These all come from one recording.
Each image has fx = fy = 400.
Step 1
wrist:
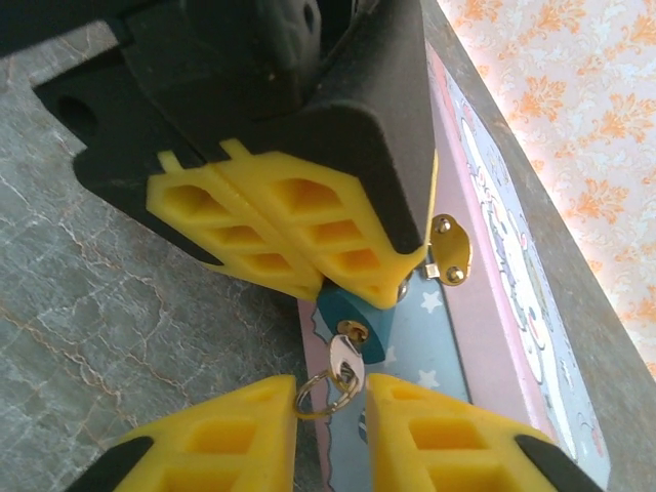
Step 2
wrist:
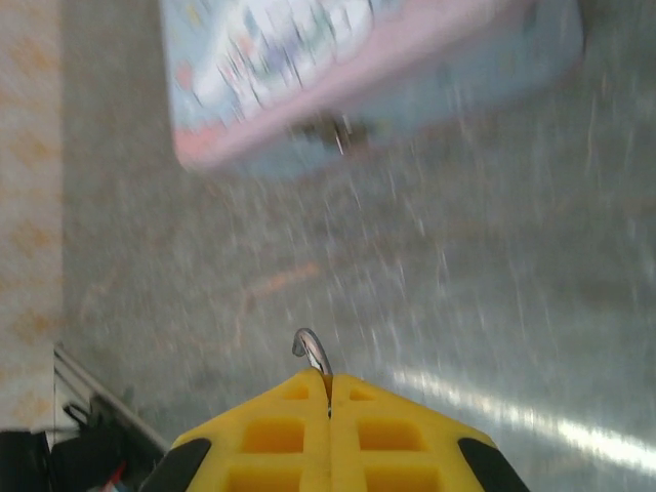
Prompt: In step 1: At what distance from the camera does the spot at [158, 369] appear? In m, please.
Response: 0.153 m

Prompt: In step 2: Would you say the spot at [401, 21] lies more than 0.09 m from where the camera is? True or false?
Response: true

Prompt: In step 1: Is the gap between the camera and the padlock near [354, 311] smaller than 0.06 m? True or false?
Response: false

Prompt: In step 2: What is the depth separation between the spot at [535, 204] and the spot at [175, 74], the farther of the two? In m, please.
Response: 0.045 m

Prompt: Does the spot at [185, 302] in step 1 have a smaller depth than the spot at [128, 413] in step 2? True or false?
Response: true

